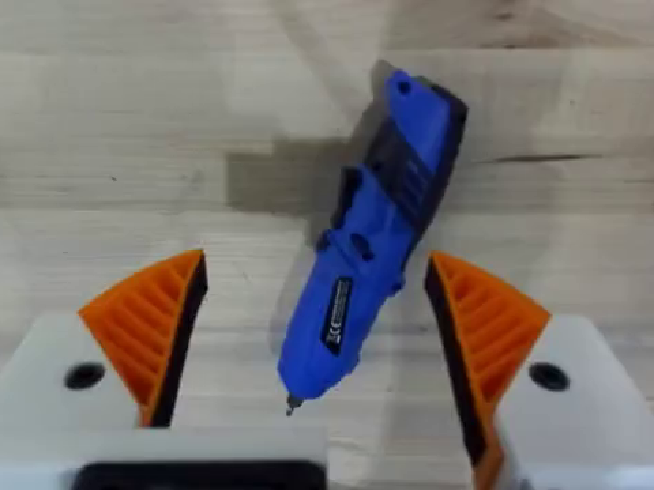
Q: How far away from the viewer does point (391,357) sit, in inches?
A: 14.1 in
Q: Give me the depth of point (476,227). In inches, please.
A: 12.3 in
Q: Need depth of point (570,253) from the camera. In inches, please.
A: 12.5 in
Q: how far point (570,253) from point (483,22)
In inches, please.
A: 6.0 in
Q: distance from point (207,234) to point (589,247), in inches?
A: 9.4 in
